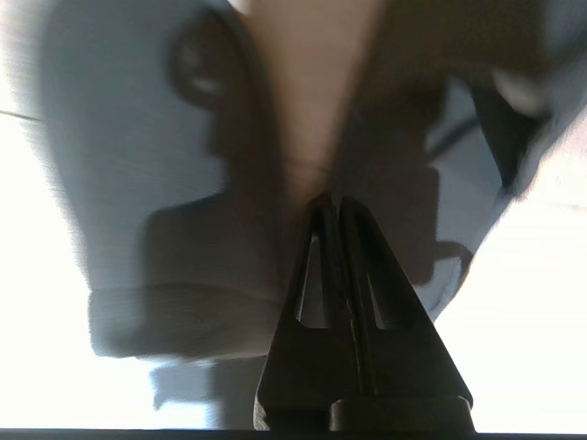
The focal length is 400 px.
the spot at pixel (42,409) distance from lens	22 centimeters.
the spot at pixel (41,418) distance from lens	22 centimeters.
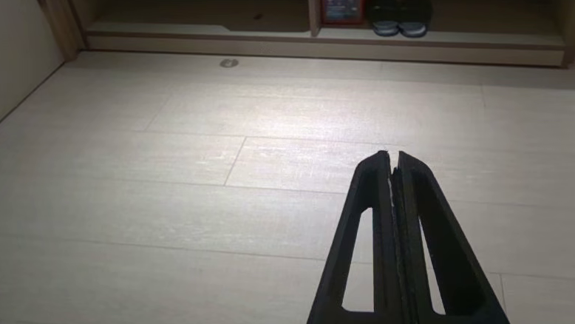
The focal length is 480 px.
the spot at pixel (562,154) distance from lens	112 centimeters.
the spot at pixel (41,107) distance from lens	151 centimeters.
